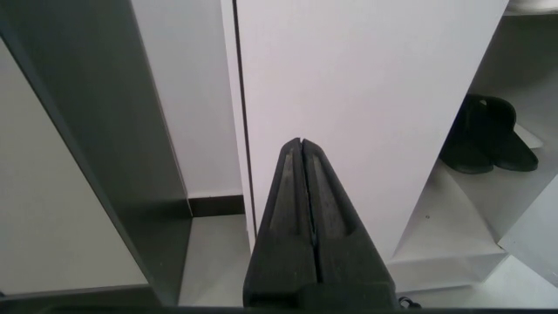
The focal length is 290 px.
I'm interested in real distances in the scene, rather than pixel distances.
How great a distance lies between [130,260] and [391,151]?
36.8cm

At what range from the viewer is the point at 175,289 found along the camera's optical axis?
0.517 metres

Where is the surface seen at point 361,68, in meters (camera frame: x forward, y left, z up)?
(0.243, -0.069, 0.078)

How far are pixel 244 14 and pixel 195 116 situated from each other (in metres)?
0.342

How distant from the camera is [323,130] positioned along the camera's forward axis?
0.280 metres

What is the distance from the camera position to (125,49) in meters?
0.379

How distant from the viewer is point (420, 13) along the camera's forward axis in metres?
0.219

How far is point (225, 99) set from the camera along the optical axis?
0.507 m

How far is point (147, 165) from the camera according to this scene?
1.423ft

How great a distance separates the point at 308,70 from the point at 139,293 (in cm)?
43.2

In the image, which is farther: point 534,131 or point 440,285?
point 440,285

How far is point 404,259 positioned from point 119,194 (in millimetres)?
432

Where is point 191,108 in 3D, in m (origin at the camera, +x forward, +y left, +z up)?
(0.512, 0.161, 0.092)

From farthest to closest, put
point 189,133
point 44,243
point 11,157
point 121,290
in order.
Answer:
point 189,133 > point 121,290 > point 44,243 > point 11,157

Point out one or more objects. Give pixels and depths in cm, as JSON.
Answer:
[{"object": "black slippers", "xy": [488, 135], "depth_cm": 39.0}]

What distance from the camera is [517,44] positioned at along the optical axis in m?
0.435

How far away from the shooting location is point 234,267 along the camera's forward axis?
1.903 ft
